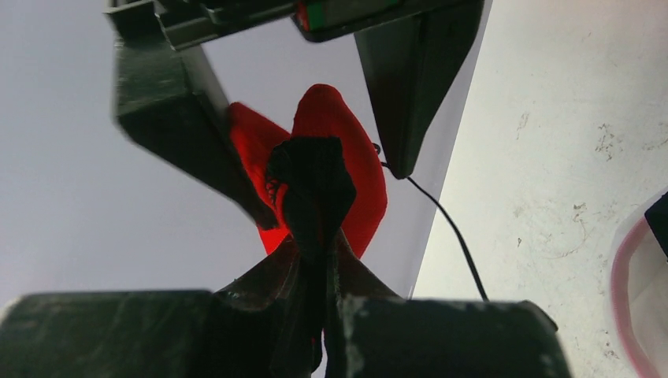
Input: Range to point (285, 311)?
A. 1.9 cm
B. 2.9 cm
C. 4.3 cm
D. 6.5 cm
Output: D
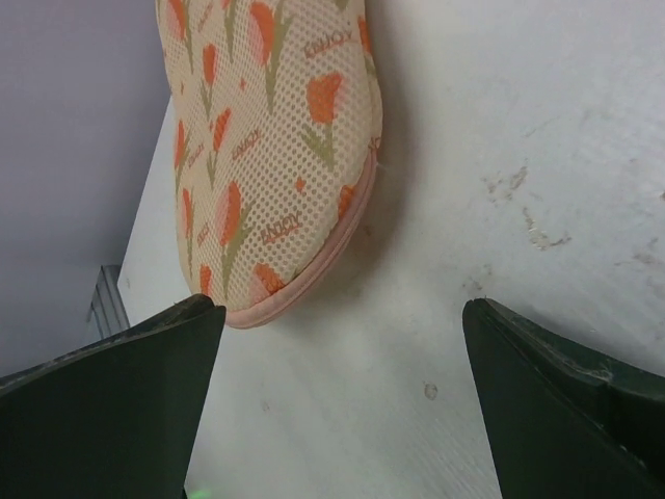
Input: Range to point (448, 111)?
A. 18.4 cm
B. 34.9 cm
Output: A
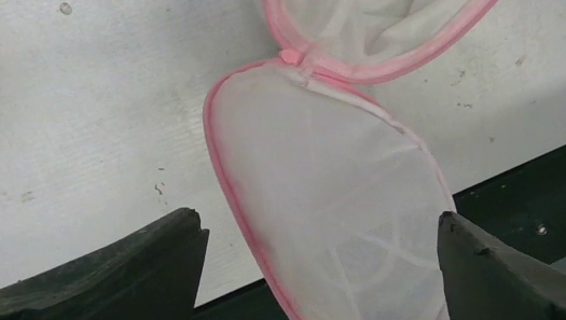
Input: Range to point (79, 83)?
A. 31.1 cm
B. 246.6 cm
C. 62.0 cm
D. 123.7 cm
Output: A
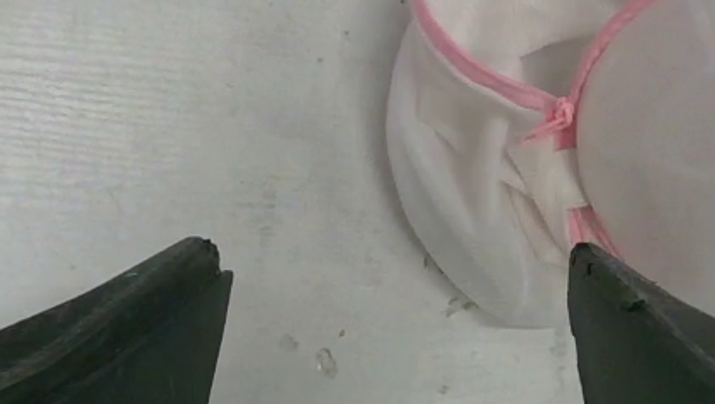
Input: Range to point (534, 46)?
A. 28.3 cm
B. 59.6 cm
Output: A
